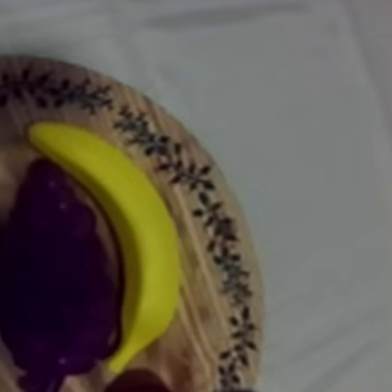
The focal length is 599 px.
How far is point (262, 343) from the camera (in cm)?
39.2
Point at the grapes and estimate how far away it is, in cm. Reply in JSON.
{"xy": [54, 279], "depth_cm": 29.2}
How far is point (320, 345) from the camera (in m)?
0.411
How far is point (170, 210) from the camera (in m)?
0.357
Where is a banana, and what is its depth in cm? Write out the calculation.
Position in the image: (134, 233)
Endpoints: (85, 129), (154, 338)
Apparent span = √((154 − 85)² + (338 − 129)²) = 220 px
Real span ≈ 12.4 cm
Distance from the camera = focal length × real span / apparent span = 599 × 12.4 / 220 = 33.8 cm
